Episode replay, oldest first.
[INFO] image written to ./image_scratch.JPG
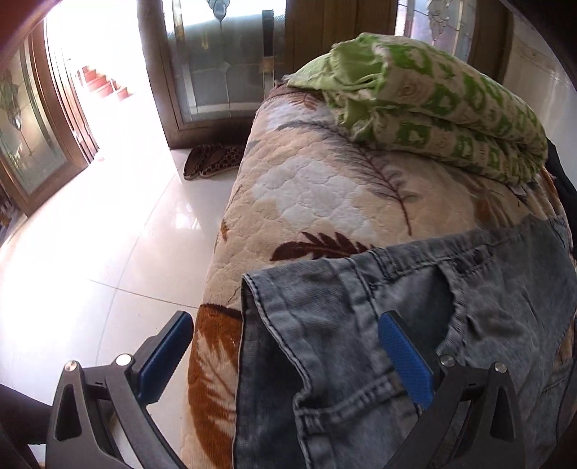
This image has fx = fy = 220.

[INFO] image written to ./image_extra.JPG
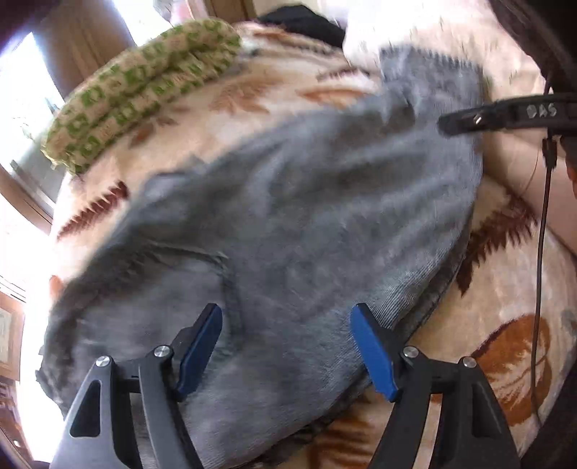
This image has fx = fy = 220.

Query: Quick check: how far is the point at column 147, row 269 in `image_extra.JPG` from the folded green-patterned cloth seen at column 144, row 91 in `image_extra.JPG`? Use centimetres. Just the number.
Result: 40.1
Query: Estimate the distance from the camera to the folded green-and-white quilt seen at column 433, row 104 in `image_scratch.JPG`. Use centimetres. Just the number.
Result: 14.5
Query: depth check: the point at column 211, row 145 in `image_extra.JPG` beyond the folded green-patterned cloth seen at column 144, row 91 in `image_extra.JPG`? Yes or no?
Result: No.
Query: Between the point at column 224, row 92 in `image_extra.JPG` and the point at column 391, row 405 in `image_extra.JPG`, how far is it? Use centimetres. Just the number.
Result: 46.7
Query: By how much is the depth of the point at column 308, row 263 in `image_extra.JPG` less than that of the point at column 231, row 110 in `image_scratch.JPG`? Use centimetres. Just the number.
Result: 76.7
